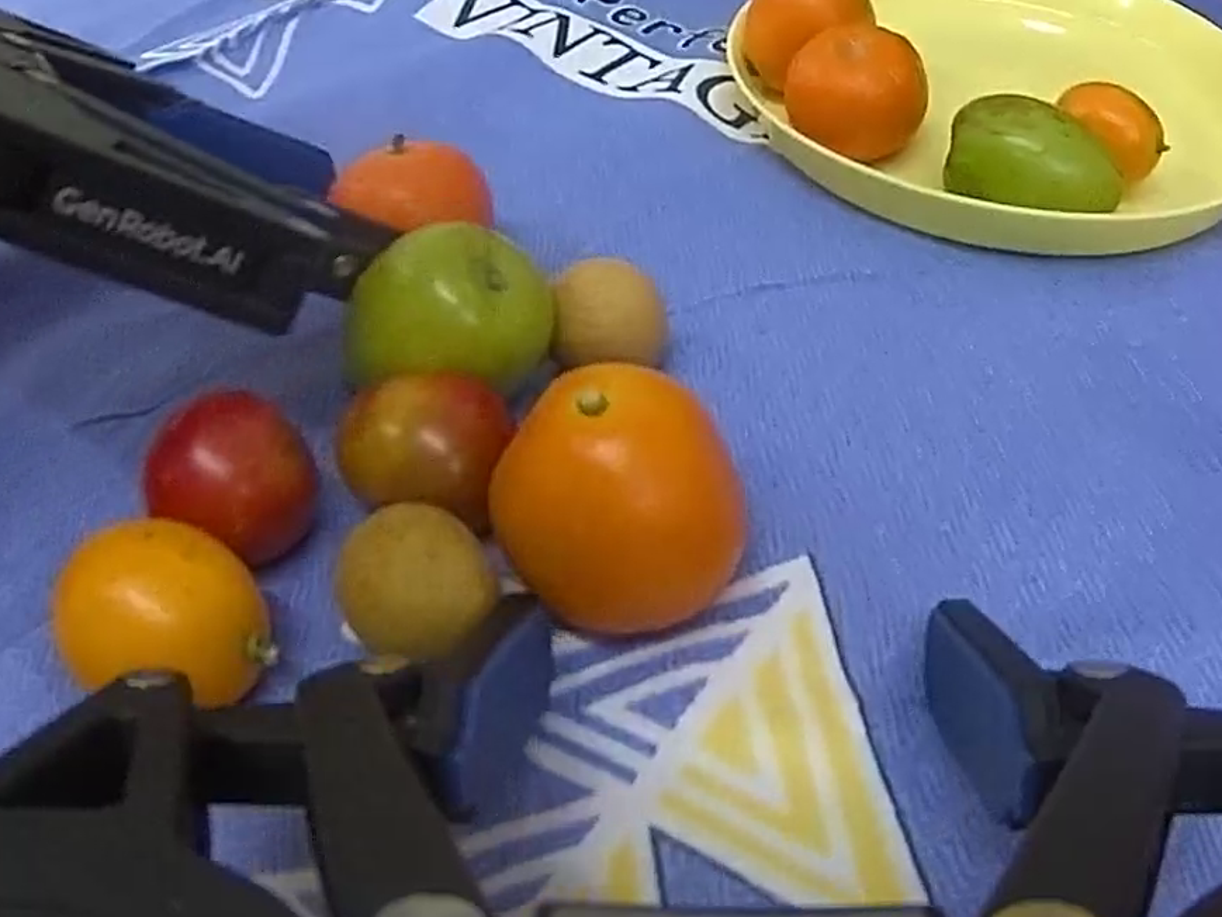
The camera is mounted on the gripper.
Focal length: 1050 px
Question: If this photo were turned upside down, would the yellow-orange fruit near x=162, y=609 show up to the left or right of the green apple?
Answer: right

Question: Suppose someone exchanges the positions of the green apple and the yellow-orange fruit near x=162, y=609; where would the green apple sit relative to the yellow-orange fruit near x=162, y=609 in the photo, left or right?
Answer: left

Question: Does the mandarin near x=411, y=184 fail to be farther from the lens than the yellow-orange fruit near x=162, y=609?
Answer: no

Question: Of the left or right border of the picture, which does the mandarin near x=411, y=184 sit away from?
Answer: right

